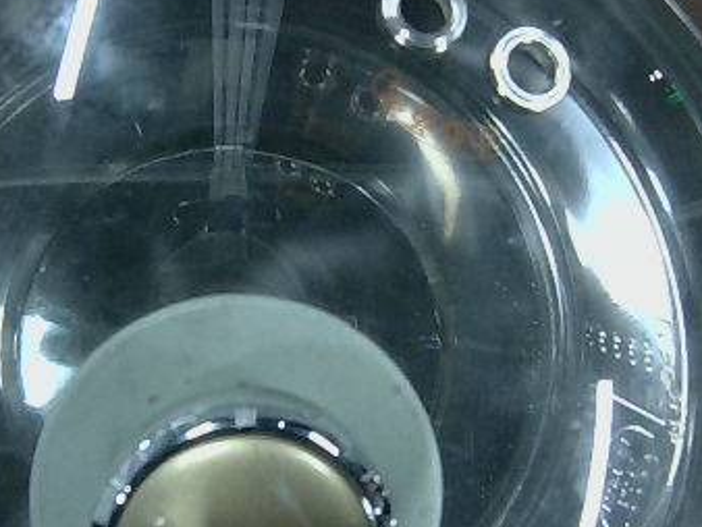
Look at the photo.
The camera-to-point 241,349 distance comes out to 15.5 cm.
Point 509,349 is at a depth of 27.3 cm.
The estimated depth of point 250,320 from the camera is 15.8 cm.
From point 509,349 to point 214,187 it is 9.5 cm.
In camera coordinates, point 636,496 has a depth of 23.0 cm.
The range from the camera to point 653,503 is 22.5 cm.
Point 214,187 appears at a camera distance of 27.3 cm.
